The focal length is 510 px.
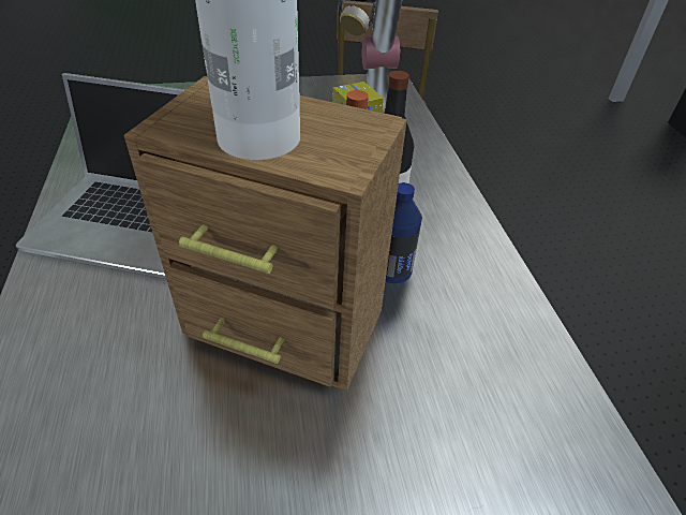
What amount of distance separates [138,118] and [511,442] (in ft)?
2.698

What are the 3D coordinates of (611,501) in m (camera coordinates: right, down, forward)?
(0.323, 0.294, 0.613)

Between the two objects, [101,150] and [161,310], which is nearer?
[161,310]

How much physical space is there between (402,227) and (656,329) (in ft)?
5.614

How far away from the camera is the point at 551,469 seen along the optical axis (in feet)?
2.096

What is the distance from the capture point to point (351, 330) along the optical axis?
0.616 metres

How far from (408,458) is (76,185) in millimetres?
815

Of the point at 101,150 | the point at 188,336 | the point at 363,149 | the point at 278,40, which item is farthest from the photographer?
the point at 101,150

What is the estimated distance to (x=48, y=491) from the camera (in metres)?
0.598

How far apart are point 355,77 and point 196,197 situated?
1.008m

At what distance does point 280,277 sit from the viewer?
57.9 cm

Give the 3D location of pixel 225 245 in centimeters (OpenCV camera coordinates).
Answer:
(-13.3, -1.4, 57.7)

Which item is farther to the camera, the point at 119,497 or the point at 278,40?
the point at 119,497

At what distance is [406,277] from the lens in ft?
2.824

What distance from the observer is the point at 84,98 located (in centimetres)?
93.7

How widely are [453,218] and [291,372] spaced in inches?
18.48

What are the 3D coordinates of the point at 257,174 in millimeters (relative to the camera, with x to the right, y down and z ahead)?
(-85, -82, 505)

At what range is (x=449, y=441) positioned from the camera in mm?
661

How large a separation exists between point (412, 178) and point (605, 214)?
185.2cm

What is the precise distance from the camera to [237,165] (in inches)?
19.99

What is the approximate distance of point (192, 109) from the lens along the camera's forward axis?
58.2 centimetres

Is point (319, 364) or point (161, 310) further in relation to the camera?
point (161, 310)

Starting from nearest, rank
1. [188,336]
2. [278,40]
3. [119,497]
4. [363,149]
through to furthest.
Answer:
1. [278,40]
2. [363,149]
3. [119,497]
4. [188,336]
